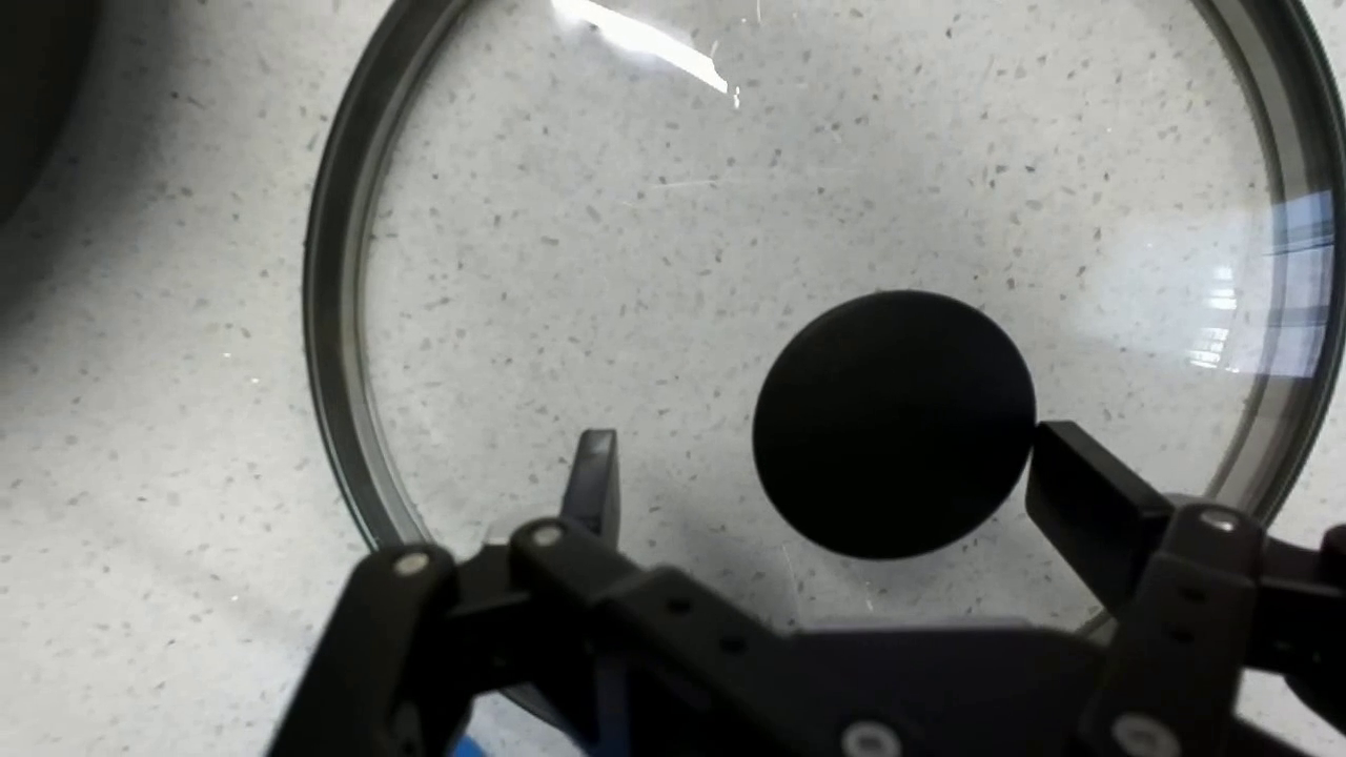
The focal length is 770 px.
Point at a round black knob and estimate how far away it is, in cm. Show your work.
Location: (895, 401)
Edge pixels: (754, 424), (1034, 424)
Size in pixels = 1034 - 754 = 280 px
Real size ≈ 5.7 cm
Distance from the camera = focal length * real size / size in pixels = 770 * 5.7 / 280 = 15.7 cm
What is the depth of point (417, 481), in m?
0.225
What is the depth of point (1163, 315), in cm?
22.0
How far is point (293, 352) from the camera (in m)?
0.213
